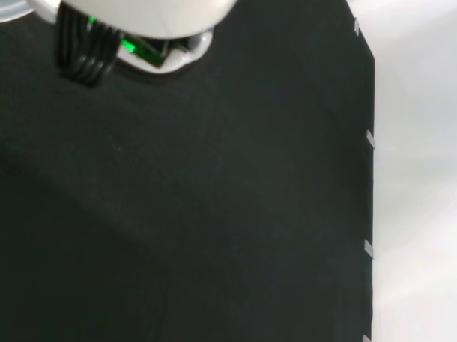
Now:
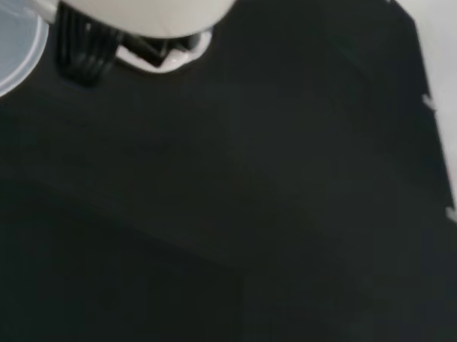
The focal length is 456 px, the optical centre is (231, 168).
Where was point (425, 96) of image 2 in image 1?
[368, 132]
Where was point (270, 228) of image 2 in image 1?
[210, 226]
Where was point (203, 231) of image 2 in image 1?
[146, 214]
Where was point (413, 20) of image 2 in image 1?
[373, 59]
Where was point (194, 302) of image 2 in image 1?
[122, 286]
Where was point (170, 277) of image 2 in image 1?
[103, 255]
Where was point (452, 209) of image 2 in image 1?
[370, 243]
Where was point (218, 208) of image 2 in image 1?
[166, 194]
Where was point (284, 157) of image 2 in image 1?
[237, 158]
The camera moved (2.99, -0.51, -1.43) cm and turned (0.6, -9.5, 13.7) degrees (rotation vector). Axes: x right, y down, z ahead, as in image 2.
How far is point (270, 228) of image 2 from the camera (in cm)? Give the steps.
In image 1: (210, 226)
Lens distortion: small
With the camera's turn undone = (210, 226) rotated by (-0.6, 9.5, -13.7) degrees = (300, 226)
Disparity in x = 300 - 270 = 30 px
Pixels from centre = 300 - 231 = 69 px
Depth = (focal length * move right - pixels from centre * move ahead) / disparity = (456 * 2.99 - 69 * (-1.43)) / 30 = (1363.44 - (-98.67)) / 30 = 1462.11 / 30 = 48.7 cm
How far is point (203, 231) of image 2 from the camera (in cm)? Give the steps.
In image 1: (146, 214)
Lens distortion: small
With the camera's turn undone = (146, 214) rotated by (-0.6, 9.5, -13.7) degrees = (235, 228)
Disparity in x = 235 - 203 = 32 px
Pixels from centre = 235 - 231 = 4 px
Depth = (focal length * move right - pixels from centre * move ahead) / disparity = (456 * 2.99 - 4 * (-1.43)) / 32 = (1363.44 - (-5.72)) / 32 = 1369.16 / 32 = 42.8 cm
